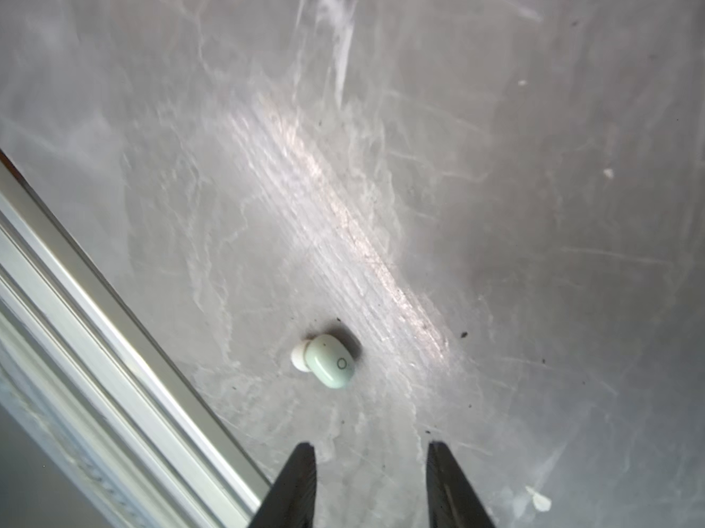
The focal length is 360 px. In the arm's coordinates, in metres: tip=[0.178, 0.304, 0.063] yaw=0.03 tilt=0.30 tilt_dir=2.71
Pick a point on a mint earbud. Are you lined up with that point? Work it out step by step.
Mint earbud: at (329, 362)
Spot straight below the gripper: (403, 343)
Gap right in the image ≈ -0.026 m
Gap up in the image ≈ -0.004 m
Image right, in the arm's axes = (cos(yaw), sin(yaw)) = (cos(0.03), sin(0.03)) = (1.000, 0.030)
Image up, in the arm's axes = (-sin(yaw), cos(yaw)) = (-0.030, 1.000)
Move = gap right × image right + gap up × image up = -0.026 × (1.000, 0.030) + (-0.004) × (-0.030, 1.000) = (-0.026, -0.005) m
New position = tip + move = (0.178, 0.304) + (-0.026, -0.005) = (0.152, 0.299) m
Distance to move = √((-0.026)² + (-0.005)²) = 0.026 m
Lined up (within 0.02 m)? 0.026 ≥ 0.02, so no
